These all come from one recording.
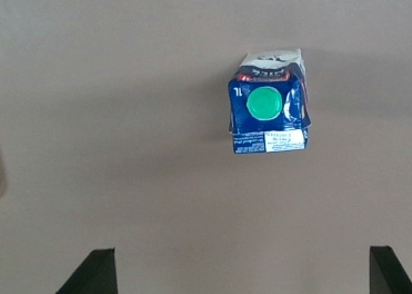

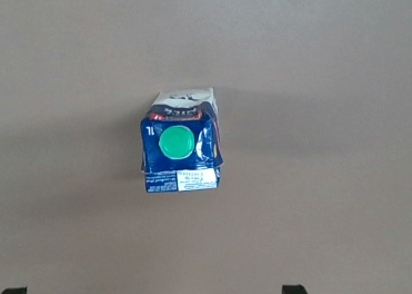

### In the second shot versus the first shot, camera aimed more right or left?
right

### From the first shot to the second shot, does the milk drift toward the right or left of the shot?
left

